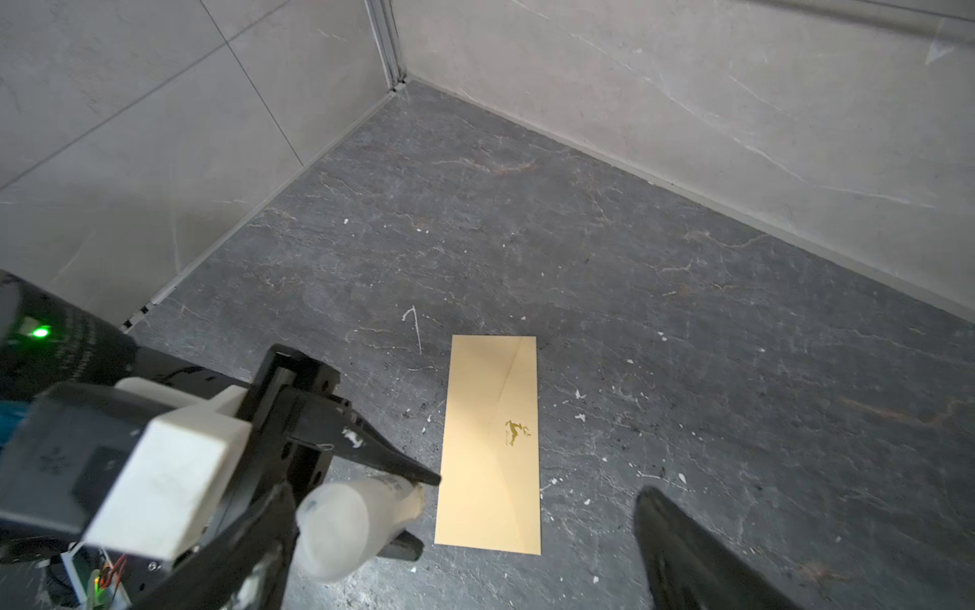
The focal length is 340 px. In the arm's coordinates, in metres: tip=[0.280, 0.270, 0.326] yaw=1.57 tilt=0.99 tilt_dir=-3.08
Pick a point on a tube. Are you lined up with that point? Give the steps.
Tube: pixel (348, 527)
Going straight down, the gripper lands at: (493, 508)
Gap right in the picture ≈ -0.037 m
Gap up in the picture ≈ -0.006 m
Picture right, in the arm's axes = (cos(yaw), sin(yaw)) = (cos(1.57), sin(1.57)) = (0.001, 1.000)
Picture up, in the arm's axes = (-sin(yaw), cos(yaw)) = (-1.000, 0.001)
Move = gap right × picture right + gap up × picture up = -0.037 × (0.001, 1.000) + (-0.006) × (-1.000, 0.001) = (0.006, -0.037) m
Goal = tip + move = (0.280, 0.270) + (0.006, -0.037) = (0.286, 0.233) m
Distance to move = √(0.006² + (-0.037)²) = 0.037 m
Lined up (within 0.02 m)? 0.037 ≥ 0.02, so no
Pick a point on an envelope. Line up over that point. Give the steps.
Envelope: pixel (490, 449)
Going straight down, the gripper lands at: (493, 508)
Gap right in the picture ≈ 0.000 m
Gap up in the picture ≈ 0.056 m
Picture right, in the arm's axes = (cos(yaw), sin(yaw)) = (cos(1.57), sin(1.57)) = (0.001, 1.000)
Picture up, in the arm's axes = (-sin(yaw), cos(yaw)) = (-1.000, 0.001)
Move = gap right × picture right + gap up × picture up = 0.000 × (0.001, 1.000) + 0.056 × (-1.000, 0.001) = (-0.056, 0.000) m
Goal = tip + move = (0.280, 0.270) + (-0.056, 0.000) = (0.224, 0.270) m
Distance to move = √((-0.056)² + 0.000²) = 0.056 m
Lined up already (within 0.02 m)? 0.056 ≥ 0.02, so no
